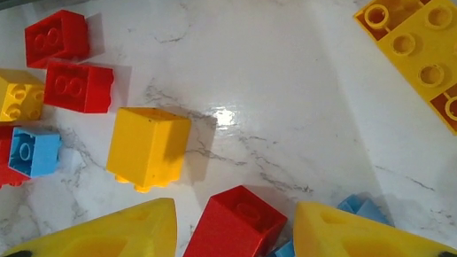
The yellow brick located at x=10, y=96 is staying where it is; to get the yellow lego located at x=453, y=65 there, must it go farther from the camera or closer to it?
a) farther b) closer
a
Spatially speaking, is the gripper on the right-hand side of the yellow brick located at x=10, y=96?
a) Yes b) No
a
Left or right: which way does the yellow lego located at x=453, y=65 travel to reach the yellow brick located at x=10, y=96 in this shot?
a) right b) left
b
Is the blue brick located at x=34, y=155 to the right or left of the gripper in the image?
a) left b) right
a
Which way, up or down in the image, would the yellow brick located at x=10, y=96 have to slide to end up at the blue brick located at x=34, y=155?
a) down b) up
a
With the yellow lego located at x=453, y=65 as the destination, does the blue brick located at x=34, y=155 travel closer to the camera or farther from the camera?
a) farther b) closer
b
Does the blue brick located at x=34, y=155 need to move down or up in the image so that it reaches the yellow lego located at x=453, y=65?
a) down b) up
b
